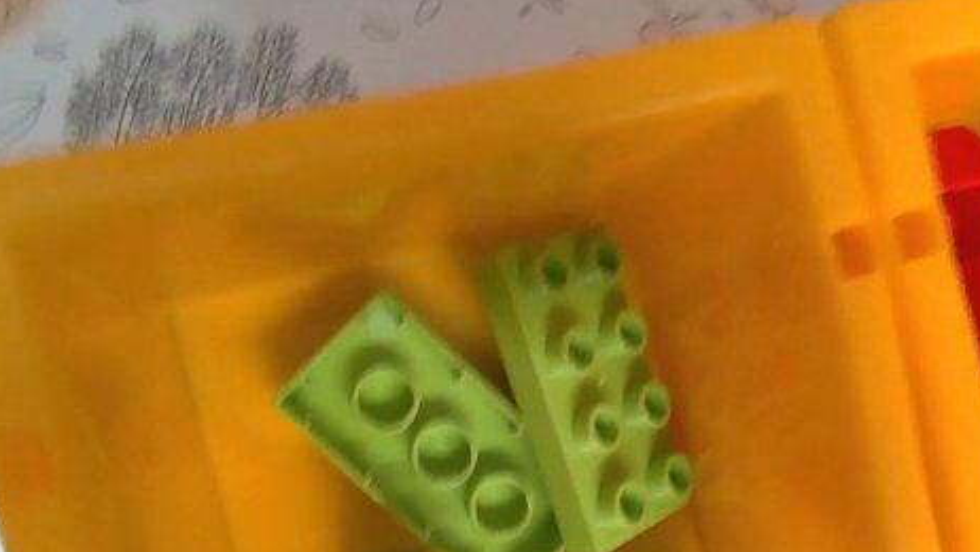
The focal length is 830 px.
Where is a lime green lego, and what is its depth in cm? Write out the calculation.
Pixel: (590, 398)
Endpoints: (540, 244), (638, 531)
Size in pixels = √((638 − 540)² + (531 − 244)²) = 303 px
True size ≈ 6.0 cm
Depth = focal length × true size ÷ size in pixels = 830 × 6.0 ÷ 303 = 16.4 cm
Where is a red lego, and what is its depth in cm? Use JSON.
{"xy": [978, 177], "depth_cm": 16.8}
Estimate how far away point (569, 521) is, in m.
0.165
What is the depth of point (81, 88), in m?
0.169
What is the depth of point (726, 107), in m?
0.118
